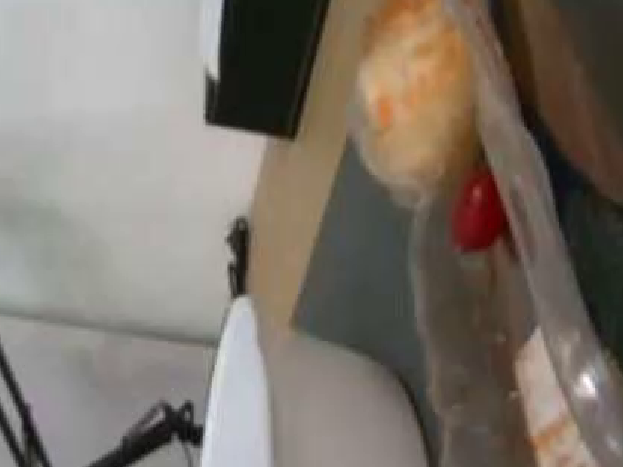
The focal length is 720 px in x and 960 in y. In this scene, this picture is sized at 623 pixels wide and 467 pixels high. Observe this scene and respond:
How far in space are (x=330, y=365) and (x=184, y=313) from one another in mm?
697

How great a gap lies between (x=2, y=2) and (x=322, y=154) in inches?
15.44

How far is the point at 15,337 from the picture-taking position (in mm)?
1011

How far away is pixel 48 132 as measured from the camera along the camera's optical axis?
85.6 centimetres

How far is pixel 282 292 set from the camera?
748 mm

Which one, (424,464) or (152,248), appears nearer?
(424,464)

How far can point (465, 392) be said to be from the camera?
0.294 m

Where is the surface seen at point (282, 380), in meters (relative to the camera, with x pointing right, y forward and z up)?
(-0.015, 0.359, -0.054)

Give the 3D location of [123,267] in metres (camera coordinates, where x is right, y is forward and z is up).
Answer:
(-0.266, 0.994, -0.036)

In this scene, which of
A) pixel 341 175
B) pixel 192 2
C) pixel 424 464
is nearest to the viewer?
pixel 424 464

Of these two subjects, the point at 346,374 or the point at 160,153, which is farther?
the point at 160,153

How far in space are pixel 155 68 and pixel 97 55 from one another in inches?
2.68

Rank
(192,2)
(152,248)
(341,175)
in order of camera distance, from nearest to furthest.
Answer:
(341,175), (192,2), (152,248)

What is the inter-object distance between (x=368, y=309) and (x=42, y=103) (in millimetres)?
518

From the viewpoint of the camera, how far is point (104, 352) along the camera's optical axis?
1.057 metres

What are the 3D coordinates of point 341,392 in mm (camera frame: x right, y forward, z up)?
(14, 379, -61)

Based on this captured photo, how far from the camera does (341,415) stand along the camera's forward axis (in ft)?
1.203

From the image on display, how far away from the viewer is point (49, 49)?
79.6cm

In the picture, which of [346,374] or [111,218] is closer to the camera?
[346,374]

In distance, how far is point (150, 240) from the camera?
38.25 inches

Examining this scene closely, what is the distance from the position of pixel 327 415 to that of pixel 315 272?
266 millimetres

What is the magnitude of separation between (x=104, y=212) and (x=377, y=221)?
0.549m

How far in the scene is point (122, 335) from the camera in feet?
3.491
